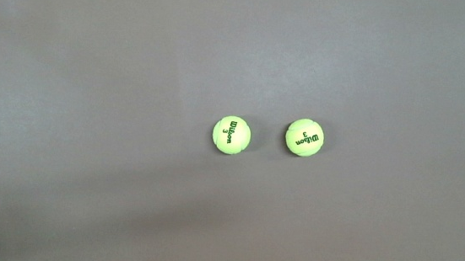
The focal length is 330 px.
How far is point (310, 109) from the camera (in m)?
0.625
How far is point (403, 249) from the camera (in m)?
0.668
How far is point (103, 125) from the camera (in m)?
0.620
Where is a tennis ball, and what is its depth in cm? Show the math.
Location: (232, 133)
Edges: (213, 135), (250, 135)
Size in the image = 250 - 213 = 37 px
Physical size ≈ 6.6 cm
Distance from the camera = focal length · physical size / size in the image = 330 · 6.6 / 37 = 58.9 cm
